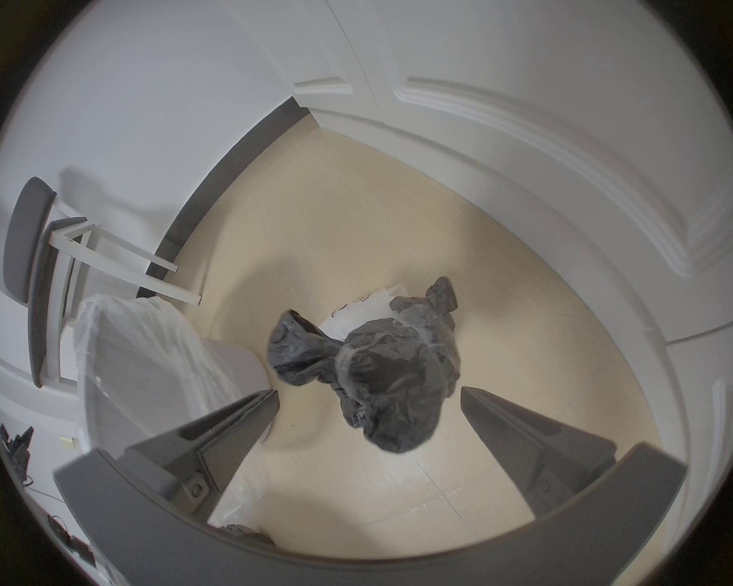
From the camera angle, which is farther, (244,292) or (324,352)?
(244,292)

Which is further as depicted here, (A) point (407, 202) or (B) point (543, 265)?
(A) point (407, 202)

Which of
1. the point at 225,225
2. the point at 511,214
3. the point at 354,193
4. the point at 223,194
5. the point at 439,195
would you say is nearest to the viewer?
the point at 511,214

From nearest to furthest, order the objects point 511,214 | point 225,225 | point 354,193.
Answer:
point 511,214 < point 354,193 < point 225,225

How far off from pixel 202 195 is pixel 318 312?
75.0 cm

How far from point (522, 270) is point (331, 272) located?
257 millimetres

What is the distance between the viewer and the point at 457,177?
0.718 ft

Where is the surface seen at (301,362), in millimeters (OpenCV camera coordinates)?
(-27, 28, 77)

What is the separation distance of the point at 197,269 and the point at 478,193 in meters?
0.729

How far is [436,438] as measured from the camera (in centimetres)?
17.7

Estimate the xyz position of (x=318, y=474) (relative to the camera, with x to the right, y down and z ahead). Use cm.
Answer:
(-6.4, 24.1, 20.4)

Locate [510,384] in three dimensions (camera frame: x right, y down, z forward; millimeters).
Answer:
(152, 93, 167)

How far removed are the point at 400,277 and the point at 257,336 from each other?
25.6 cm

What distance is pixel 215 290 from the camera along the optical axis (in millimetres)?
409

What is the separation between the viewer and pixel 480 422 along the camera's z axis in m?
0.068

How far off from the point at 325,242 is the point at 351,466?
0.324 m

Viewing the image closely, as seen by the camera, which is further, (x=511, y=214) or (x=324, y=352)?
(x=511, y=214)

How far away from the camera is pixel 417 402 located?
0.228 ft

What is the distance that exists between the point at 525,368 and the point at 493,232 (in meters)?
0.167

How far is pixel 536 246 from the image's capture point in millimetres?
179

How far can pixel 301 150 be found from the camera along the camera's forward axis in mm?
467

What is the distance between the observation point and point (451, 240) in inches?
9.38

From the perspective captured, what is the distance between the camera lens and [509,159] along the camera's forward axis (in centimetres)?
12.1
